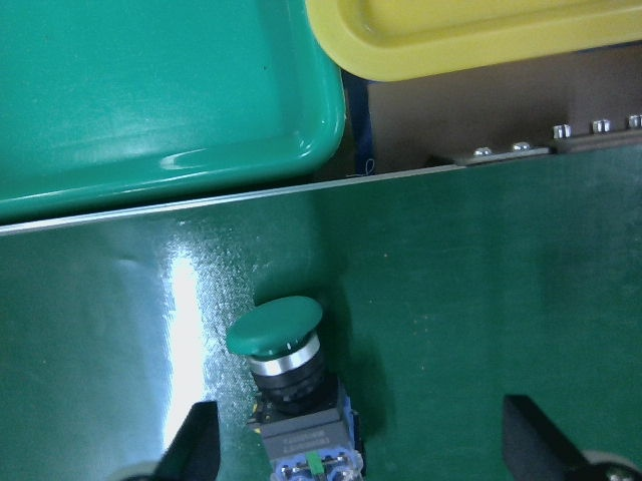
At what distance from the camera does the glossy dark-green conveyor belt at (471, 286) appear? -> About 18.8 cm
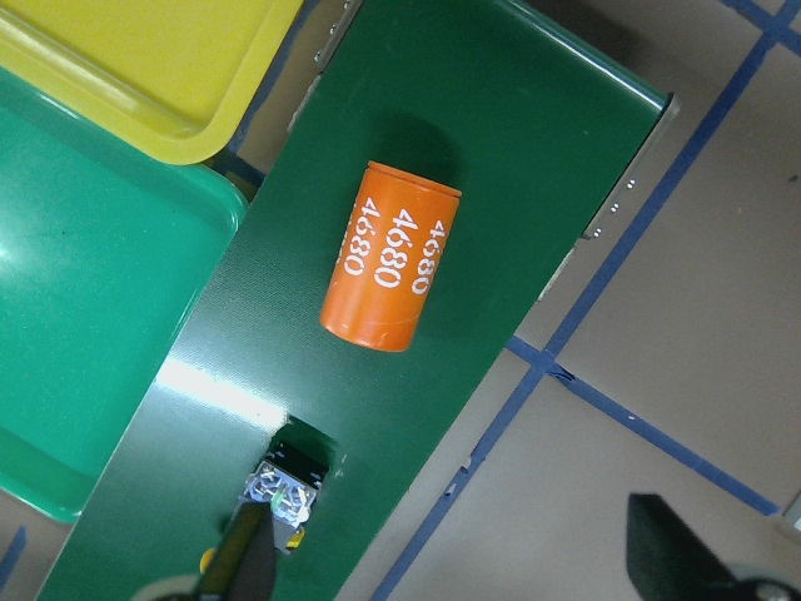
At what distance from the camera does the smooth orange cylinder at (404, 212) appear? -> About 25.6 cm
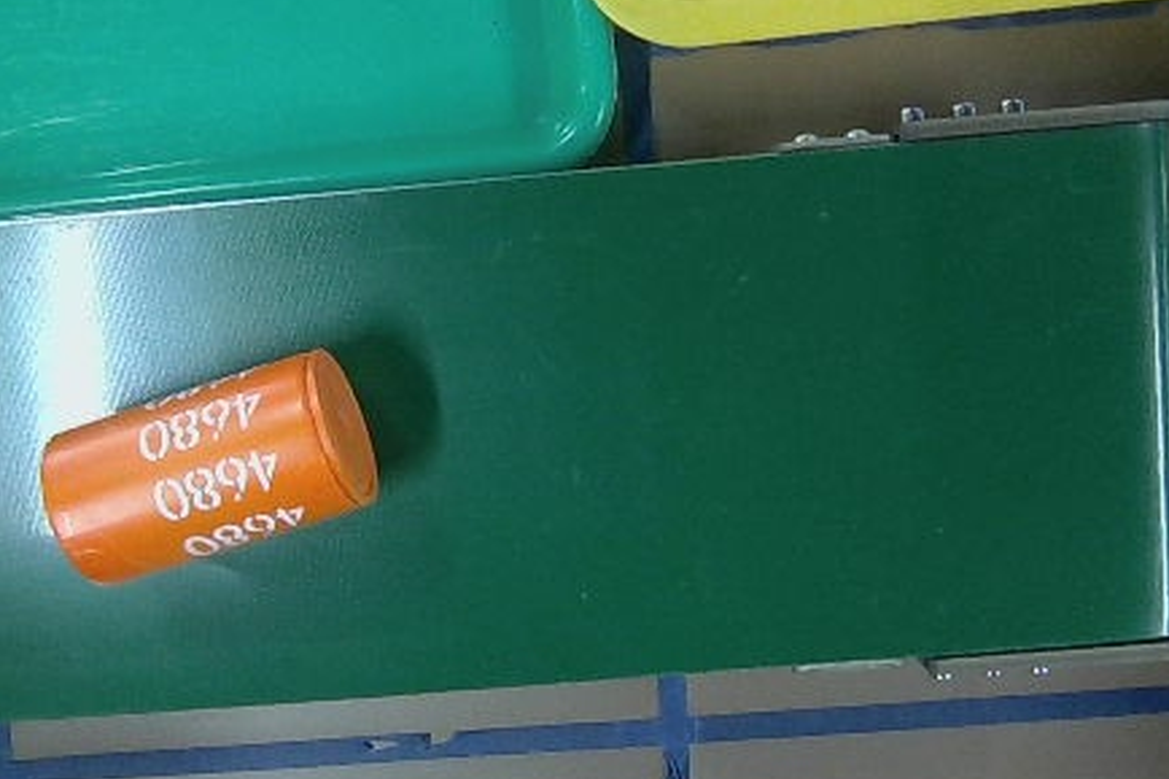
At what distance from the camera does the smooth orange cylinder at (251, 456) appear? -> About 33.8 cm
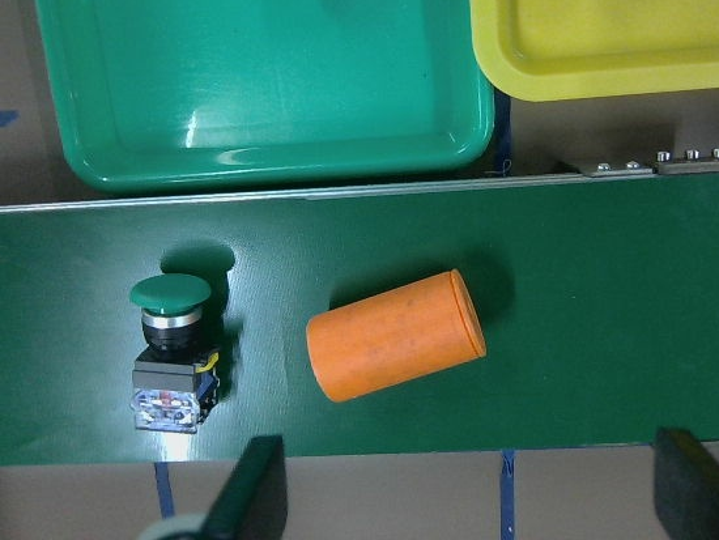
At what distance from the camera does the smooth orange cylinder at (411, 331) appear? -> About 29.1 cm
